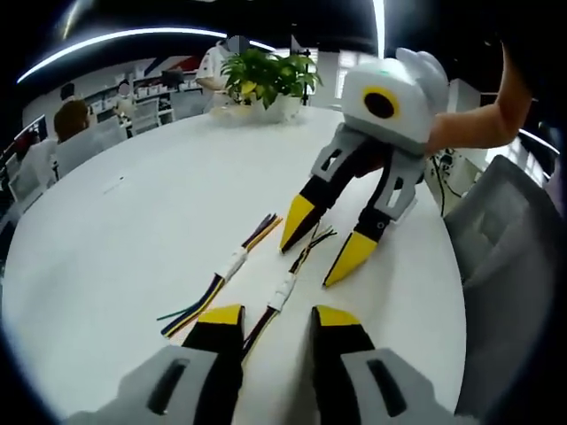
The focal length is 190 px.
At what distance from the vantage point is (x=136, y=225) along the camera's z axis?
183mm

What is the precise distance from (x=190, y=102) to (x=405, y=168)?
307.7cm

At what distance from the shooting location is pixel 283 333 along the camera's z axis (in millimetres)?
112

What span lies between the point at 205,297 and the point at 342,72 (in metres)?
5.513

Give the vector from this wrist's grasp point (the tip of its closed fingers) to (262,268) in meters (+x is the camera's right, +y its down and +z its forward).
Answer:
(-0.014, -0.008, 0.031)

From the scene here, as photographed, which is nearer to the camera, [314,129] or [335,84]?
[314,129]

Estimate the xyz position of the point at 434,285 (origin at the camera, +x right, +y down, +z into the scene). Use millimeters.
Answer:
(159, 69, 138)

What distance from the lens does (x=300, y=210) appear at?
16.1 centimetres

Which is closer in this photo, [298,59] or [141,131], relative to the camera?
[298,59]

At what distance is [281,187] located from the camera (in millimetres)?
264

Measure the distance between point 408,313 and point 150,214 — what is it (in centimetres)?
30.6

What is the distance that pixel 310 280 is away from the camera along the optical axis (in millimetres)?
149

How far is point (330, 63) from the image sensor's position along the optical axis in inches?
139.74

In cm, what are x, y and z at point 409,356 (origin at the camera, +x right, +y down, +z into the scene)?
(9.8, 10.5, 8.8)

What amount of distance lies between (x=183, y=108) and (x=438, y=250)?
3074mm

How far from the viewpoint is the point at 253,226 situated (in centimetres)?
19.7

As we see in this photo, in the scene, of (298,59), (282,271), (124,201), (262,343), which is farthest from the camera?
(298,59)

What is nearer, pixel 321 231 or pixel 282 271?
pixel 282 271

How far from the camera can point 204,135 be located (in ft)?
1.667

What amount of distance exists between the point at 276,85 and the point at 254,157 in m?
0.410

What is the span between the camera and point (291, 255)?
16.9 cm

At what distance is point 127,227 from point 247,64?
0.649 m

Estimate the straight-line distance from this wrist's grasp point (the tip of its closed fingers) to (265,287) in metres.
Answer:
0.020

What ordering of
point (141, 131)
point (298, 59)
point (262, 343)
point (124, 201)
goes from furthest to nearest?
point (141, 131) > point (298, 59) > point (124, 201) > point (262, 343)

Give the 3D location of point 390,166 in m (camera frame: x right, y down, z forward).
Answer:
(0.089, -0.043, 0.131)

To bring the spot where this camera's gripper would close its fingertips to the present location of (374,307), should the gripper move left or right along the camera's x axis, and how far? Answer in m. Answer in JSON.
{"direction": "right", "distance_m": 0.077}

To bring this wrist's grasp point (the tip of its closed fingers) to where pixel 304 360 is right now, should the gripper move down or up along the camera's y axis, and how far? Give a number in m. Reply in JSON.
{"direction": "down", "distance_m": 0.042}
